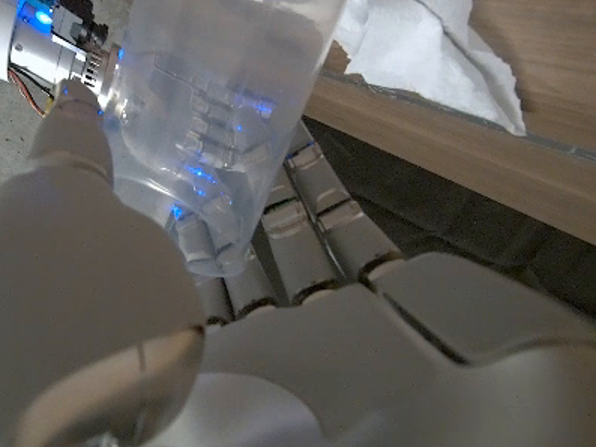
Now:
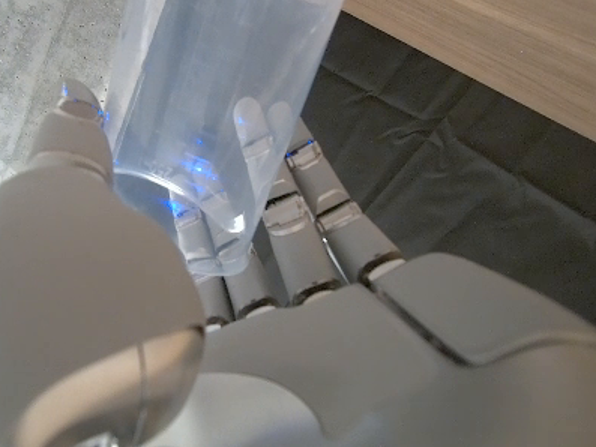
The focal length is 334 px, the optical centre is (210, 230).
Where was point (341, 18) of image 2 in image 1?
[389, 160]
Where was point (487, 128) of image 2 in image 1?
[584, 282]
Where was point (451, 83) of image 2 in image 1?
[526, 230]
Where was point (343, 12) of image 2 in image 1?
[390, 154]
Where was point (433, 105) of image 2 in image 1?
[509, 252]
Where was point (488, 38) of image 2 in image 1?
[573, 206]
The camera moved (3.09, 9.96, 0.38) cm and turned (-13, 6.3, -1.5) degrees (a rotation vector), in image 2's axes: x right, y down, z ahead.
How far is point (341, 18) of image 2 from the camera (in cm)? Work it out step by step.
In image 1: (389, 160)
Lens distortion: small, but non-square pixels can throw off triangulation
Depth by eye ≈ 59.9 cm
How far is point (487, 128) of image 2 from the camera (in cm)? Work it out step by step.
In image 1: (584, 282)
Lens distortion: small, but non-square pixels can throw off triangulation
Depth by eye ≈ 46.0 cm
